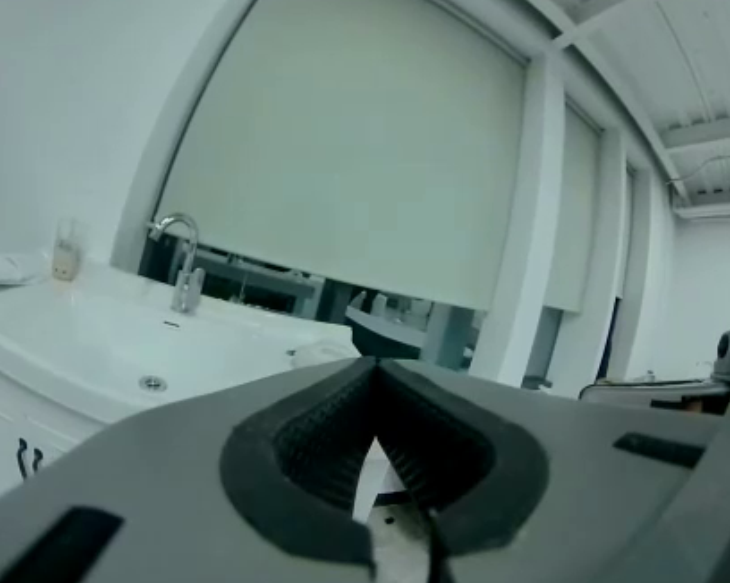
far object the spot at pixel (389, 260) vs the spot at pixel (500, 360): The spot at pixel (500, 360).
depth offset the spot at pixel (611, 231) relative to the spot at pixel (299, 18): 70.6 centimetres.
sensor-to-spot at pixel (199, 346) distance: 45.7 centimetres.
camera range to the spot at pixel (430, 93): 70.1 centimetres.
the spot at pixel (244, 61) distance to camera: 50.0 centimetres.
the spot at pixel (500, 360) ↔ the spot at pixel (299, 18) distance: 135.2 centimetres.
